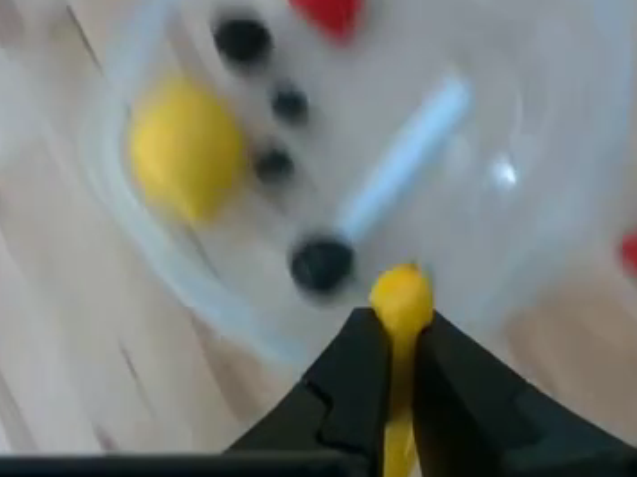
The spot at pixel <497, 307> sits 23.8 centimeters from the camera.
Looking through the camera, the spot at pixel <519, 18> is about 23.1 centimeters away.
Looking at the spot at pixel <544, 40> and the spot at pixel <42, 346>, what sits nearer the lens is the spot at pixel <544, 40>.
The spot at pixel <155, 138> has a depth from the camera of 22.2 centimeters.
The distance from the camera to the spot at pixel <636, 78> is 22.2 centimeters.
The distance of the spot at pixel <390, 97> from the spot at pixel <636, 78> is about 9.7 centimeters.
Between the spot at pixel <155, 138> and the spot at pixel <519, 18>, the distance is 15.2 centimeters.
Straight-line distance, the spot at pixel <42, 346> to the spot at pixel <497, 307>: 21.9 centimeters.
